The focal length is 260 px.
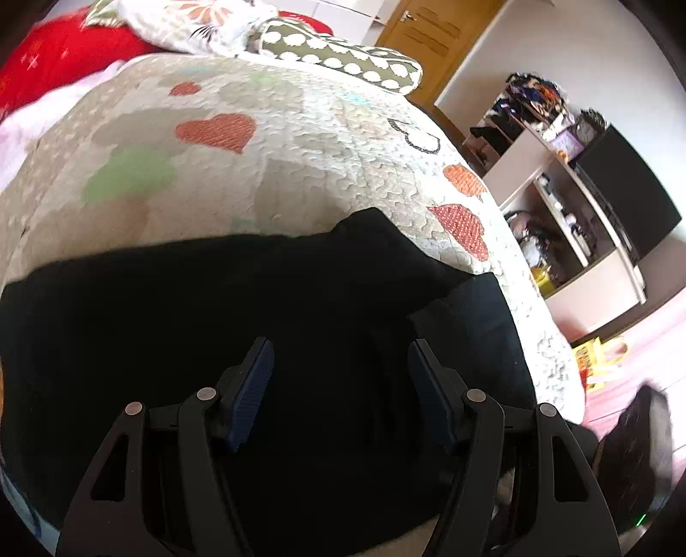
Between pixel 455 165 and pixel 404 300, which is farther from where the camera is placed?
pixel 455 165

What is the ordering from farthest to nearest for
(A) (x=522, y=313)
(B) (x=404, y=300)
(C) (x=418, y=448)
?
(A) (x=522, y=313) → (B) (x=404, y=300) → (C) (x=418, y=448)

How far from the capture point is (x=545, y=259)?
1142mm

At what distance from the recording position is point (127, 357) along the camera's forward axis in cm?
9.0

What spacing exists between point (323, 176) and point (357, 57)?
1.501 feet

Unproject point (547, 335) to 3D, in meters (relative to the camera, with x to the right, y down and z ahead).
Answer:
(0.279, 0.075, 0.269)

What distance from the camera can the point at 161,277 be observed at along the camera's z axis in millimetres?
112

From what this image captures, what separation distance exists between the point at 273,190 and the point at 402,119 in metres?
0.356

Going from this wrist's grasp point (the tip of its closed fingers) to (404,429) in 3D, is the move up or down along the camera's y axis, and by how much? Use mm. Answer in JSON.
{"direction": "down", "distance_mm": 51}

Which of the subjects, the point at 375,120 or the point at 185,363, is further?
the point at 375,120

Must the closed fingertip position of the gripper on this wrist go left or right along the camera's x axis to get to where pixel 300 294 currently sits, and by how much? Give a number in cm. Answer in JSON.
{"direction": "left", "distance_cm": 2.2}

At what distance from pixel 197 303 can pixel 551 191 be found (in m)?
1.695

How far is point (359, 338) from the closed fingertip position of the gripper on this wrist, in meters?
0.020

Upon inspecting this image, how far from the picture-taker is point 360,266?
0.169m

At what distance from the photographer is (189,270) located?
0.399 feet

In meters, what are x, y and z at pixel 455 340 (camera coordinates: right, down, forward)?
(0.075, 0.040, 0.158)

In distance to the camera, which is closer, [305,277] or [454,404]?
[454,404]

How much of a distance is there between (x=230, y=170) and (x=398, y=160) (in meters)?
0.214

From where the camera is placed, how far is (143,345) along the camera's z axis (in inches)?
3.78

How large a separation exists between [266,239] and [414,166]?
25.3 centimetres

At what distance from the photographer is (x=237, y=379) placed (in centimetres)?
8.3

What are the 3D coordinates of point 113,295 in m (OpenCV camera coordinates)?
(-0.112, 0.008, 0.095)

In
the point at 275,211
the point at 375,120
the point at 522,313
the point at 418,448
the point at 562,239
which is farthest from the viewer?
the point at 562,239

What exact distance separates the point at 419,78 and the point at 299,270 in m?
0.663

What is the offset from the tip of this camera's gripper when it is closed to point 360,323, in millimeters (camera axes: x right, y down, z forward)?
(12, -10, 20)

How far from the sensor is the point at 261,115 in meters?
0.269

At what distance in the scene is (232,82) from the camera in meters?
0.283
